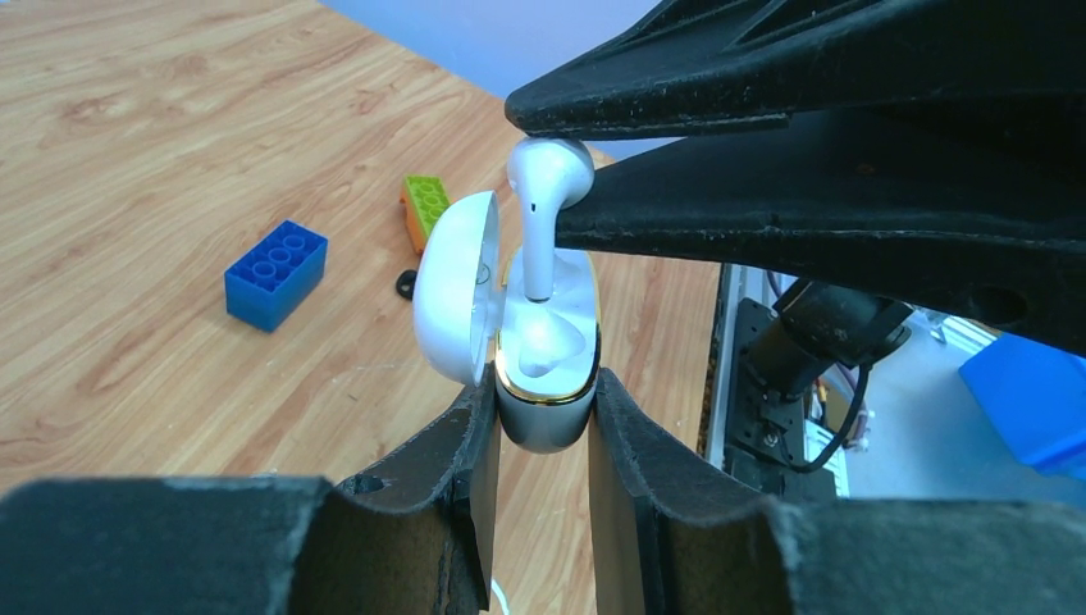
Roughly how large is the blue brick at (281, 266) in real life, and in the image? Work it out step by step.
Actual span: about 7.4 cm
Edges: (235, 317), (313, 233)
Span in the image = sqrt((313 - 235)^2 + (317 - 233)^2) = 115 px
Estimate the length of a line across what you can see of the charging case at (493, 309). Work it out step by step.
Actual span: about 4.2 cm
Edges: (421, 262), (594, 376)
Span in the image = sqrt((594 - 421)^2 + (376 - 262)^2) = 207 px
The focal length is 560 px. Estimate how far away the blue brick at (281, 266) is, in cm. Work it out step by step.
Depth = focal length * actual span / span in the image = 560 * 7.4 / 115 = 36.0 cm
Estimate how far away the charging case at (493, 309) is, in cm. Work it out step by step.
Depth = focal length * actual span / span in the image = 560 * 4.2 / 207 = 11.4 cm
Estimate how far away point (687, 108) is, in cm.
8.4
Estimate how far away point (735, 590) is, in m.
0.043
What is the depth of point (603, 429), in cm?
10.4
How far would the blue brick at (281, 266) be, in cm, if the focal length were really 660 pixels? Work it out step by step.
Depth = focal length * actual span / span in the image = 660 * 7.4 / 115 = 42.5 cm
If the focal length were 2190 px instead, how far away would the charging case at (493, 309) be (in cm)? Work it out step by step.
Depth = focal length * actual span / span in the image = 2190 * 4.2 / 207 = 44.4 cm
